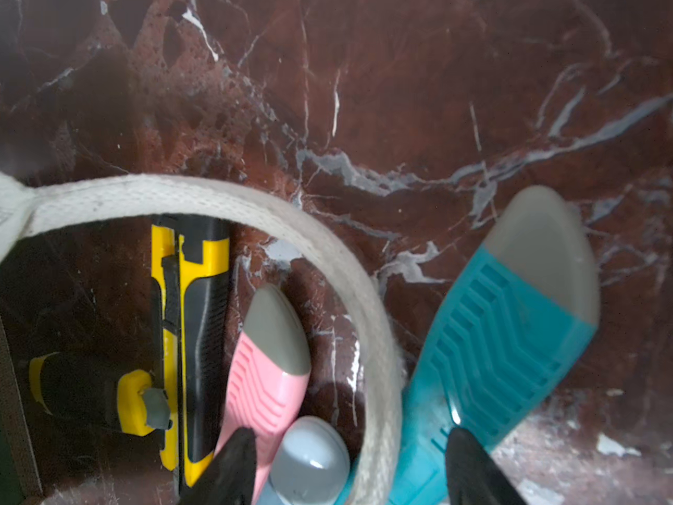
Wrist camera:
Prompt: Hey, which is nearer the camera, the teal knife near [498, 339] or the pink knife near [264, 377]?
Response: The teal knife.

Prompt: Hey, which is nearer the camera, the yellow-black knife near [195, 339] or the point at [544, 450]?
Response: The point at [544, 450].

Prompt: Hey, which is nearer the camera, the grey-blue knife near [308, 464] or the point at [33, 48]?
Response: The grey-blue knife near [308, 464].

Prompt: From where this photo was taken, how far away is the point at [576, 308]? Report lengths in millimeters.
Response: 83 millimeters.

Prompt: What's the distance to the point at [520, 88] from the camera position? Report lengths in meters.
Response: 0.09 meters.

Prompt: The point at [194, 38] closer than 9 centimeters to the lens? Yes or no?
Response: No.

